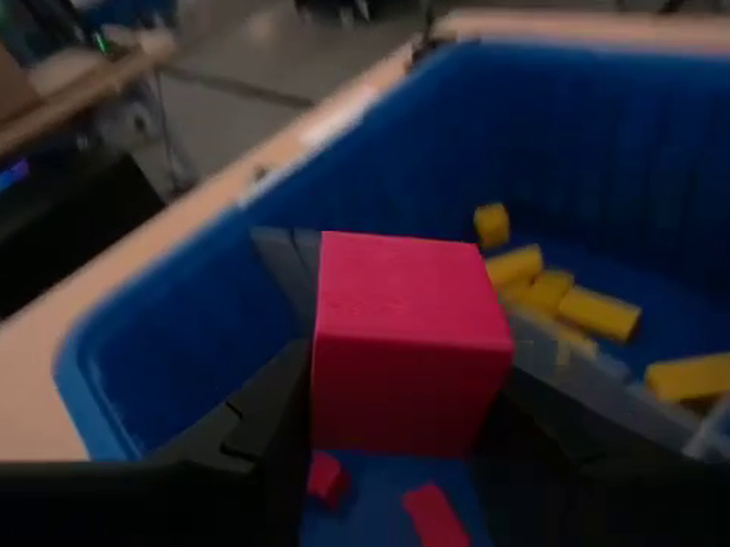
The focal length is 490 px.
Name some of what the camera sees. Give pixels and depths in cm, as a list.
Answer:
- red block [408,342]: 7.8 cm

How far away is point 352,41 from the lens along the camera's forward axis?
3131mm

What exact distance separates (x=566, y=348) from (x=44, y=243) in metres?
1.552

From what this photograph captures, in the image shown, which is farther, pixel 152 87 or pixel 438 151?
pixel 152 87

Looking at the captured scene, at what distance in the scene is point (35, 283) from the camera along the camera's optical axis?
4.555 ft

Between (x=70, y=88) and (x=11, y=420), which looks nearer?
(x=11, y=420)

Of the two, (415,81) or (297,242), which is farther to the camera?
(415,81)

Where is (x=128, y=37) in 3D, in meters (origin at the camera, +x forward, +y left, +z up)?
(1.940, 0.959, 0.956)

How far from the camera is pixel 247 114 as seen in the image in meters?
2.792

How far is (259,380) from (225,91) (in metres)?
3.401

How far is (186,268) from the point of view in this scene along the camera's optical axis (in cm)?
33.4

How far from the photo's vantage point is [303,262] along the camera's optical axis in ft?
1.153

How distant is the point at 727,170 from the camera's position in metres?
0.340

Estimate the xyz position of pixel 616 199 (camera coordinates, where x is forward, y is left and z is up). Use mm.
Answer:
(419, -209, 61)

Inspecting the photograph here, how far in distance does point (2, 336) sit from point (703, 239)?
2.948 feet

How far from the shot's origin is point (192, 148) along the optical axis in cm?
268.1

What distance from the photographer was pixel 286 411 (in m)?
0.071

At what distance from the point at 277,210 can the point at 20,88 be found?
6.048 feet
